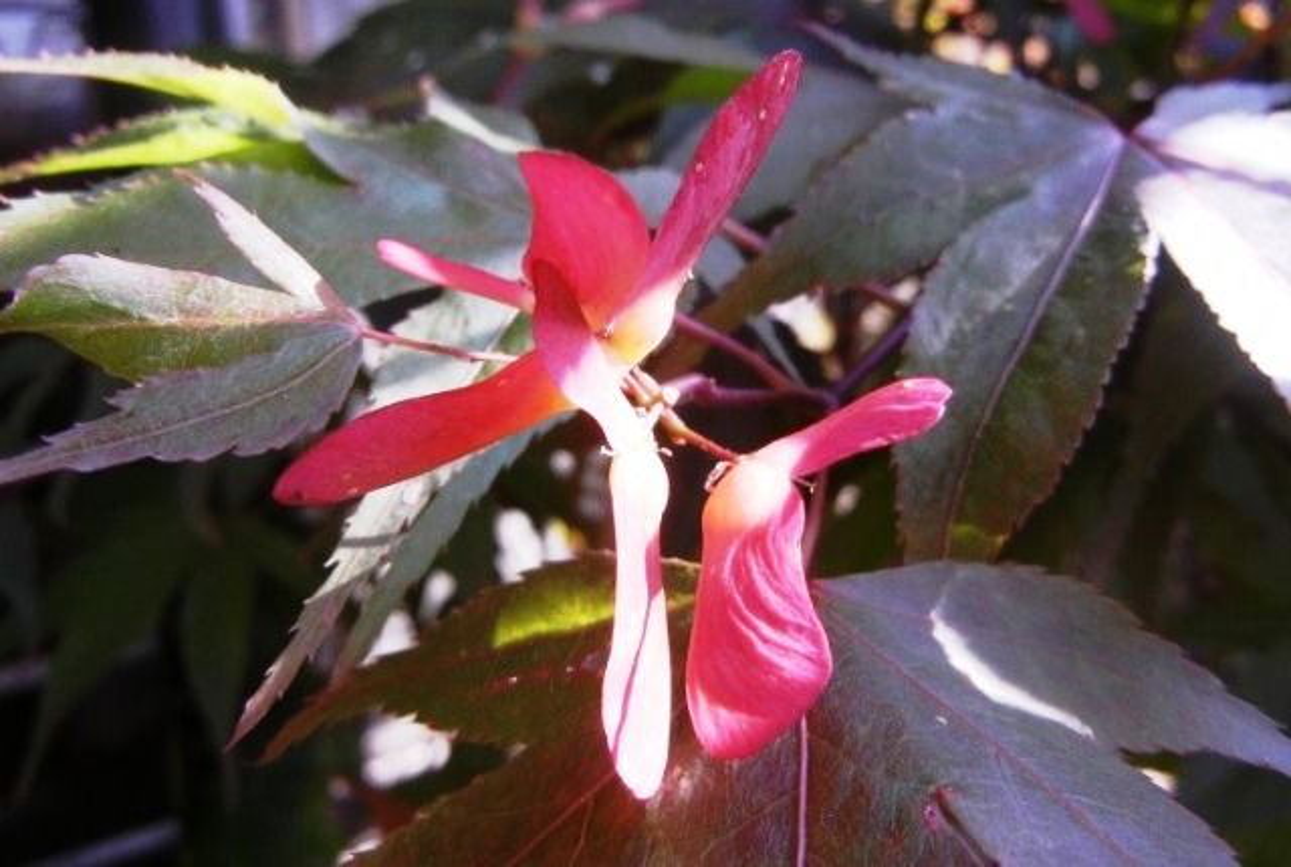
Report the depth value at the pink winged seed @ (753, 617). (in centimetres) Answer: Around 10.6 centimetres.
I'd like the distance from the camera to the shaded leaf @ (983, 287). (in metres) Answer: 0.143 metres from the camera.
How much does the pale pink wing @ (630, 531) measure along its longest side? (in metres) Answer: It measures roughly 0.029 metres.
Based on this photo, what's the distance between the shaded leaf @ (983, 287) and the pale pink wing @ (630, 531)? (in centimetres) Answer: ~4.5 centimetres
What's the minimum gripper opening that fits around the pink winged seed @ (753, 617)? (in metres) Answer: About 0.007 metres across.
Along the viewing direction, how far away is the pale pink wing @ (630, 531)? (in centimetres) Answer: The camera is 11.0 centimetres from the pale pink wing @ (630, 531).
